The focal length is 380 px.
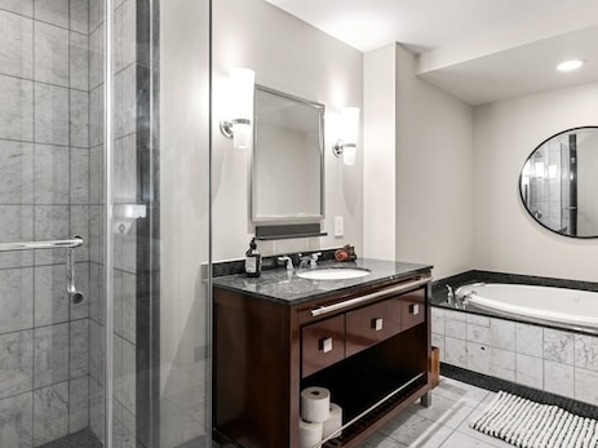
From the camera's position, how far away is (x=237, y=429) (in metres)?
1.67

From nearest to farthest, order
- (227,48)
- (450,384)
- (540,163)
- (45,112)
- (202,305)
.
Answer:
1. (45,112)
2. (202,305)
3. (227,48)
4. (450,384)
5. (540,163)

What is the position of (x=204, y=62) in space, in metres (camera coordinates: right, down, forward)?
(-0.34, -0.59, 1.40)

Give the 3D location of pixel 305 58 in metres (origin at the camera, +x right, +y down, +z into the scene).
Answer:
(0.05, -1.04, 2.37)

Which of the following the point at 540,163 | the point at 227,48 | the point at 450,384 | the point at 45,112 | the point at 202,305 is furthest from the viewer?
the point at 540,163

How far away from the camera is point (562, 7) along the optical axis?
2.09 meters

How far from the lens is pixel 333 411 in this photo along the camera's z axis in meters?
1.76

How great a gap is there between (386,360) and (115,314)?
157 centimetres

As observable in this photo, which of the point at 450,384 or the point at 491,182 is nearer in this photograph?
the point at 450,384

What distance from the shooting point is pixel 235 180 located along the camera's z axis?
80.1 inches

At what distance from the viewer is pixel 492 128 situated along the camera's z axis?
345 centimetres

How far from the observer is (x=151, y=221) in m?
1.34

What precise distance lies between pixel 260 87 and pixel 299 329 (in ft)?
4.46

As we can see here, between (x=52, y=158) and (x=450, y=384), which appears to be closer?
(x=52, y=158)

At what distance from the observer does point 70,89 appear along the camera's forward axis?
4.01 ft

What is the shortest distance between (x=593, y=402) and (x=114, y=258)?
2485 mm

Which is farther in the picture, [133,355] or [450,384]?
[450,384]

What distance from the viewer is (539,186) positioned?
10.3ft

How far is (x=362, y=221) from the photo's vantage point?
2748mm

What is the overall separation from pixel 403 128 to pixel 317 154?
72 cm

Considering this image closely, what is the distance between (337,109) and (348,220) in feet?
2.52

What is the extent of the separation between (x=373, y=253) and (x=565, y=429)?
1.46 metres

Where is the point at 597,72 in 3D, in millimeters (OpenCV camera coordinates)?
(2228, -1127, 2647)
